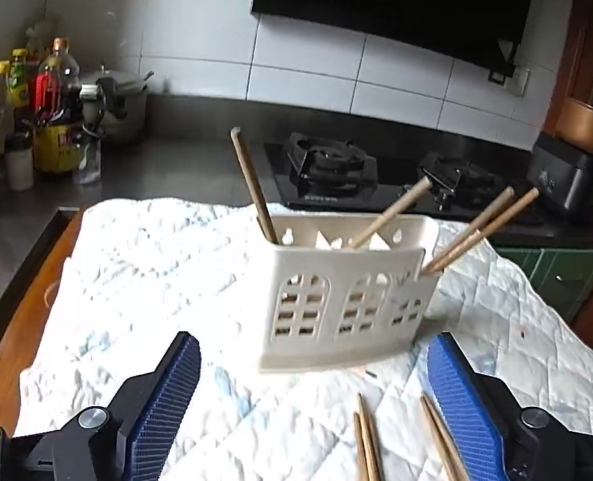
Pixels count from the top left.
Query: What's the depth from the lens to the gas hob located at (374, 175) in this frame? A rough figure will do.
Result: It's 96 cm away.
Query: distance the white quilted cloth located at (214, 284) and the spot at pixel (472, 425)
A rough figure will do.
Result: It's about 43 cm.
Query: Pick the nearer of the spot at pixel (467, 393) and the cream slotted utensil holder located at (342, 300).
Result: The spot at pixel (467, 393) is the nearer one.
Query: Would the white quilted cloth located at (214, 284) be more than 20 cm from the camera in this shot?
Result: Yes
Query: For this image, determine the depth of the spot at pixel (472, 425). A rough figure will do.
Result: 8 cm or so.
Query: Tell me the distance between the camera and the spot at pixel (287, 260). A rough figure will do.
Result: It's 31 cm away.
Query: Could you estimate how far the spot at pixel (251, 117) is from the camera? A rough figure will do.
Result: 112 cm from the camera.
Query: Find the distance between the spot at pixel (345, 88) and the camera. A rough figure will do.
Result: It's about 116 cm away.
